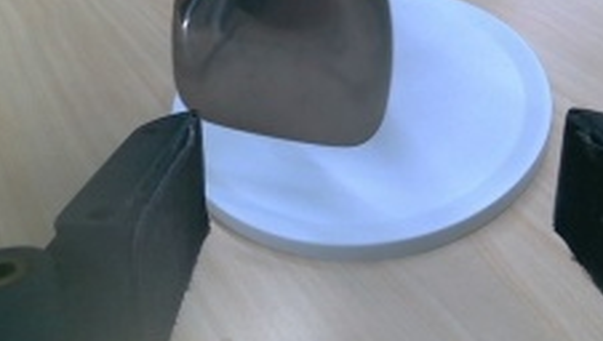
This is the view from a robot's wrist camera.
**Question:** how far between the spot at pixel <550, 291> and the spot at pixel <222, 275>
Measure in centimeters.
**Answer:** Just about 14.1 centimeters.

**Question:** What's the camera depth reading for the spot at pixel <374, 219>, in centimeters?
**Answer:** Somewhere near 26.1 centimeters.

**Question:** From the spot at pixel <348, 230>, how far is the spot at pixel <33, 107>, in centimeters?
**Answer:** About 22.8 centimeters, straight-line.

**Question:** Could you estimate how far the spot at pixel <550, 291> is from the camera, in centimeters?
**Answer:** 24.1 centimeters, roughly.

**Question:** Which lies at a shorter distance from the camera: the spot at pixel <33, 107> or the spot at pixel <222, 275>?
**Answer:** The spot at pixel <222, 275> is closer.

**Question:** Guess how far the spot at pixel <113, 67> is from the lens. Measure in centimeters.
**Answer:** It's roughly 38.6 centimeters from the lens.

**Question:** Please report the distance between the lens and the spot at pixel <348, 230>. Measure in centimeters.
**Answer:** The camera is 26.0 centimeters from the spot at pixel <348, 230>.

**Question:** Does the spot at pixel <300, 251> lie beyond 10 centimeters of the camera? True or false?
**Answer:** true

